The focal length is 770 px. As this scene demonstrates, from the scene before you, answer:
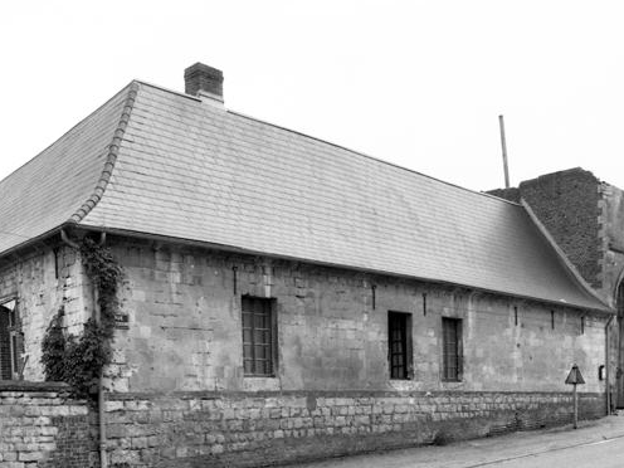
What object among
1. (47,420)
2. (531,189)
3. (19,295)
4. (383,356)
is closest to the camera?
(47,420)

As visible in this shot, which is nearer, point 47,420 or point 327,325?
point 47,420

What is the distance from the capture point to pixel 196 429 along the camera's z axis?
43.9 feet

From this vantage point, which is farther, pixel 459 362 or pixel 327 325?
pixel 459 362

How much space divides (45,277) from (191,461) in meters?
4.11

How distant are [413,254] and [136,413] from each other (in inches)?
342

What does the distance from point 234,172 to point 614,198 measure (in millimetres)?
15488

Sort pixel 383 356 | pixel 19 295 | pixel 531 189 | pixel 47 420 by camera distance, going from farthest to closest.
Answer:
pixel 531 189, pixel 383 356, pixel 19 295, pixel 47 420

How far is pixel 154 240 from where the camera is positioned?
516 inches

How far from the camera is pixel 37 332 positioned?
13709mm

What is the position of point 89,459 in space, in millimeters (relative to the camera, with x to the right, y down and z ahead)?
(-3450, 3509, 11903)

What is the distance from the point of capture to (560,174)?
87.3ft

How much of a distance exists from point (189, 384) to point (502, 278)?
11.0 metres

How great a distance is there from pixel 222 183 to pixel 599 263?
583 inches

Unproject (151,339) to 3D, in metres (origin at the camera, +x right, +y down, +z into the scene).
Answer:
(-2.72, 1.78, 13.05)

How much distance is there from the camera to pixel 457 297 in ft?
64.0

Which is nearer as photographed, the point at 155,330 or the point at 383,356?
the point at 155,330

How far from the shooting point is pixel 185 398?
43.8 ft

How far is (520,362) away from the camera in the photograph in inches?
836

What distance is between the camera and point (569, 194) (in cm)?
2619

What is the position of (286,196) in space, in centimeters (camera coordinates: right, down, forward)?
(-57, -82, 1708)

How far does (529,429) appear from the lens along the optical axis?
2123 cm

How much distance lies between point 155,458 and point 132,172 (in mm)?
5090
